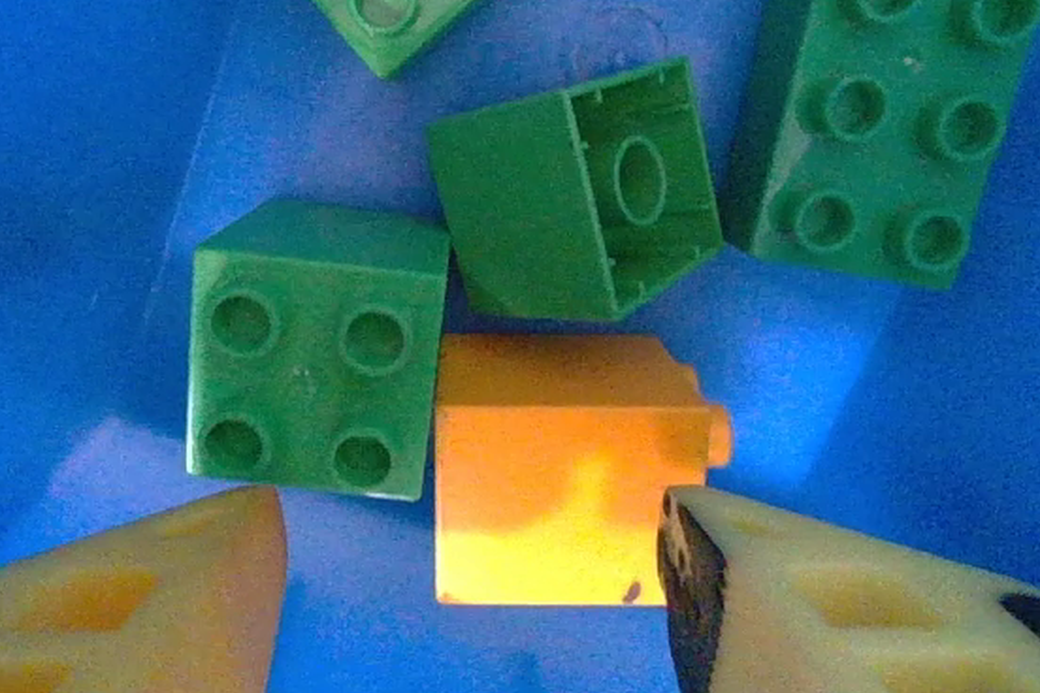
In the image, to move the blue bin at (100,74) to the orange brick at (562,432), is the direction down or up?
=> down
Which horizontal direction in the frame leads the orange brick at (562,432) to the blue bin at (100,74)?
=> left
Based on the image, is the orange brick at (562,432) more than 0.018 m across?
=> Yes
